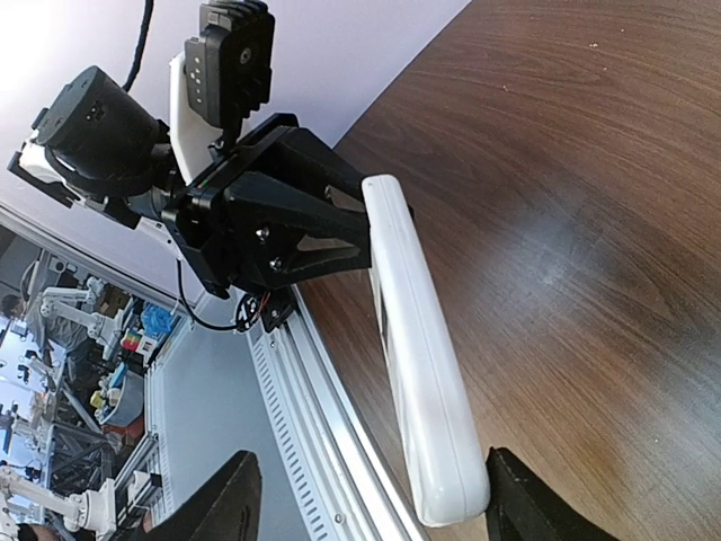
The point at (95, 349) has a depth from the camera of 280.9 centimeters.
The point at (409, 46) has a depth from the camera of 67.4 centimeters.
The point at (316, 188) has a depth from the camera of 19.4 centimeters.
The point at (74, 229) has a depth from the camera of 61.5 centimeters.
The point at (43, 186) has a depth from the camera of 36.4 centimeters.
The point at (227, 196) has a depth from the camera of 16.1 centimeters.
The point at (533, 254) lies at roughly 33.5 centimeters from the camera.
